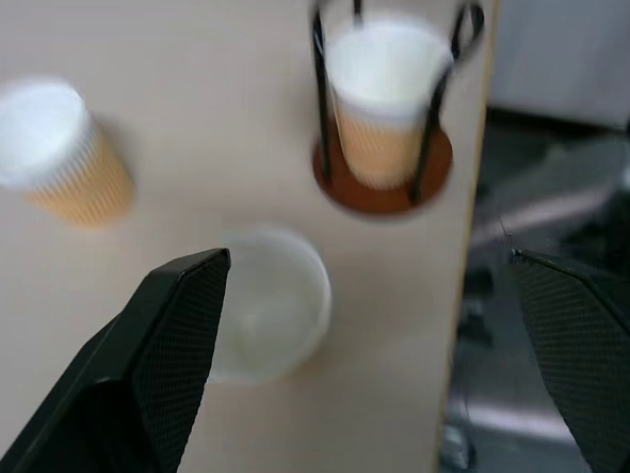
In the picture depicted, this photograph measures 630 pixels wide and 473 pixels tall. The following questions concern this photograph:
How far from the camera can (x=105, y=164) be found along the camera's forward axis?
0.892ft

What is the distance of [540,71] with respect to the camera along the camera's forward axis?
0.910m

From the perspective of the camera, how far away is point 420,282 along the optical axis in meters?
0.275

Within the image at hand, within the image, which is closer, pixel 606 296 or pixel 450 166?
pixel 606 296

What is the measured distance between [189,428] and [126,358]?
26 mm

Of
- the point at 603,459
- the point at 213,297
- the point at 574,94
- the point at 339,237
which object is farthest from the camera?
the point at 574,94

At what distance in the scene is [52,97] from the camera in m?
0.268

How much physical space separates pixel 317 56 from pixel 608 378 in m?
0.214

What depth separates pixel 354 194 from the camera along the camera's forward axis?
11.87 inches

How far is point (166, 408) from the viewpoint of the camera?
0.069m

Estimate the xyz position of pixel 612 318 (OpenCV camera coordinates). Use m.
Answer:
(0.049, 0.013, 0.067)

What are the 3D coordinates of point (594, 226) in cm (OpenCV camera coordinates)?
(28.7, -1.0, 42.2)

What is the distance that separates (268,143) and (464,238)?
0.544 ft

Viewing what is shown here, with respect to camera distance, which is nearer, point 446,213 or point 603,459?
point 603,459

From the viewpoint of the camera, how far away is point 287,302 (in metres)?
0.265

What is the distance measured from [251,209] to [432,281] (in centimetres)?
13.7

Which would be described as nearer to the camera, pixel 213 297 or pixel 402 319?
pixel 213 297

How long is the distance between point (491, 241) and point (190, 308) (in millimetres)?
526

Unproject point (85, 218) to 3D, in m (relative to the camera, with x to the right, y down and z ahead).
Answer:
(-0.159, -0.013, 0.293)

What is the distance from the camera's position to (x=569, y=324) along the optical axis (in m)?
0.079

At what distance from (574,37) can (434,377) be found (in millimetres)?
888

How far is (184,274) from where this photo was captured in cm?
8.0

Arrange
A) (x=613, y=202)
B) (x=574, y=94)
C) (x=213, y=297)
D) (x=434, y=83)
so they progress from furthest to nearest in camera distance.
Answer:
(x=574, y=94), (x=613, y=202), (x=434, y=83), (x=213, y=297)
